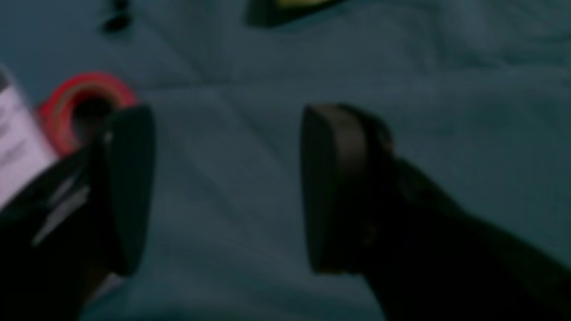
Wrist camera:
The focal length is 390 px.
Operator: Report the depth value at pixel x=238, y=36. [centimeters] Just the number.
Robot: 22.7
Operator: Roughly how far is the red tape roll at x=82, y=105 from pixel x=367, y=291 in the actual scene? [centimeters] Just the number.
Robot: 18.6
